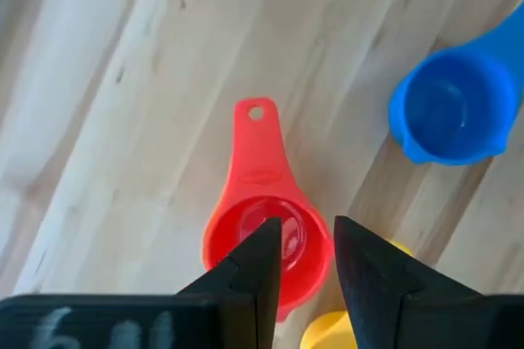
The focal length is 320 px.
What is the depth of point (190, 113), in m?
0.250
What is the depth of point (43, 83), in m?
0.246
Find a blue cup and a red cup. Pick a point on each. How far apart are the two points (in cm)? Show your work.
Blue cup: pixel (453, 103), depth ≈ 24.6 cm
Red cup: pixel (262, 195), depth ≈ 20.0 cm
Offset across the image ≈ 16.3 cm
Depth offset = 24.6 − 20.0 = 4.6 cm
Straight-line distance = √(offset across the image² + depth offset²) = √(16.3² + 4.6²) = 16.9 cm
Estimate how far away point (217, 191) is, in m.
0.255
